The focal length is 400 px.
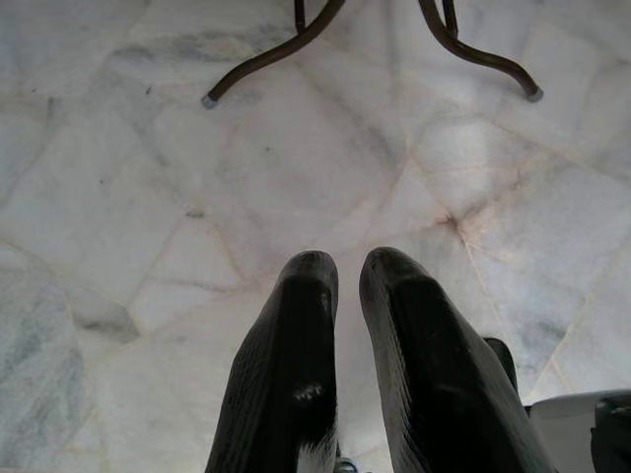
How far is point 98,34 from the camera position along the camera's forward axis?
0.823 m

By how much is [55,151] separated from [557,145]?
96.5 cm

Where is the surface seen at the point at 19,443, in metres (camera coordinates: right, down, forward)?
(-0.482, 0.327, 0.642)

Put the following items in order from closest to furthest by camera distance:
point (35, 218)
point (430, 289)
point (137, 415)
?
point (430, 289) < point (137, 415) < point (35, 218)

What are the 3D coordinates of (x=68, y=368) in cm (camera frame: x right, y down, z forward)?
(-42.0, 21.5, 66.6)

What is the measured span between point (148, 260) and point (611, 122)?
0.898m

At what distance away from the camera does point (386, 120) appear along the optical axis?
0.749 meters

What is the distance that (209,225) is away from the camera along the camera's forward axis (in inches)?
28.21

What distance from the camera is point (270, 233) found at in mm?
708

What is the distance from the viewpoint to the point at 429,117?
0.747 meters

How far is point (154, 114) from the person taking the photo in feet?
2.580

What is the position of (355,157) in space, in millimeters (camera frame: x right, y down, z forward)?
(66, -151, 732)

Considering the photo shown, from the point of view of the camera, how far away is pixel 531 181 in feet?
2.342

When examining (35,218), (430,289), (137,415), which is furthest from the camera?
(35,218)

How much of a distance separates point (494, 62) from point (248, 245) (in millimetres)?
517

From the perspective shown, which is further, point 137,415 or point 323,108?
point 323,108

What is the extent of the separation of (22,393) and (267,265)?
45.4 centimetres

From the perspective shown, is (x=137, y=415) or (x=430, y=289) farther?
(x=137, y=415)

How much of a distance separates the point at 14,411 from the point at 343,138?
72.4 cm

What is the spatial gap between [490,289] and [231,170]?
50.3 cm

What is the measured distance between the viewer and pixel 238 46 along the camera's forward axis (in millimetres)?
819

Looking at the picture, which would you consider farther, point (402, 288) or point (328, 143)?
point (328, 143)

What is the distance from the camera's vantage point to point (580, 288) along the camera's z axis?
2.198ft
